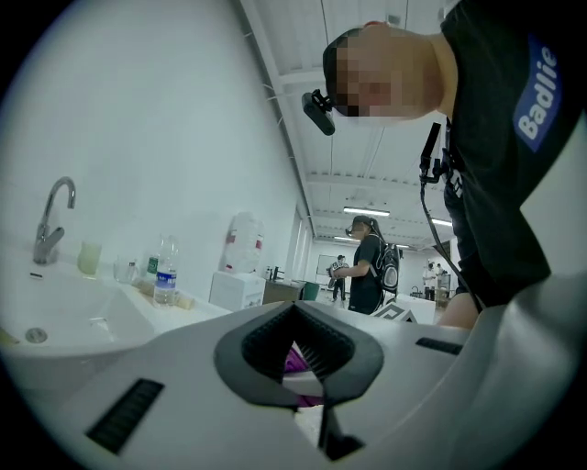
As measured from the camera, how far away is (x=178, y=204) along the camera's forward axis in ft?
1.96

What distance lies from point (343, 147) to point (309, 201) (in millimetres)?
1761

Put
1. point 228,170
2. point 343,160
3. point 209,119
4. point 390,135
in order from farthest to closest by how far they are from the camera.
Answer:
point 343,160 → point 390,135 → point 228,170 → point 209,119

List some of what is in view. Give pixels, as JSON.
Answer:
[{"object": "basin", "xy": [83, 321]}]

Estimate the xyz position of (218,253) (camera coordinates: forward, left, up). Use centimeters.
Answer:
(95.0, 56.3, -14.3)

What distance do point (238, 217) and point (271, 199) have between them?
2.718 ft

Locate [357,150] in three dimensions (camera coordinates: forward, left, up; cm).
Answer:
(198.6, -104.9, 141.6)

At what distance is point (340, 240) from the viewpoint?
4.65m

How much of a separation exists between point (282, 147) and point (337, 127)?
2.850 ft

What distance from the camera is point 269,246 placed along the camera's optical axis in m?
1.86

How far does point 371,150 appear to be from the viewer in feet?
6.24

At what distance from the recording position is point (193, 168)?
0.65m

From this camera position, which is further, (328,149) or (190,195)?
(328,149)

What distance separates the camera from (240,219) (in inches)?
39.63

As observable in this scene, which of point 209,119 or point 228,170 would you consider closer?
point 209,119

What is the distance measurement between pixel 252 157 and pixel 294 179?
157.8 centimetres

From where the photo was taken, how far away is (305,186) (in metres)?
2.97

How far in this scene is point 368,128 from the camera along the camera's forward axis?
1561 millimetres
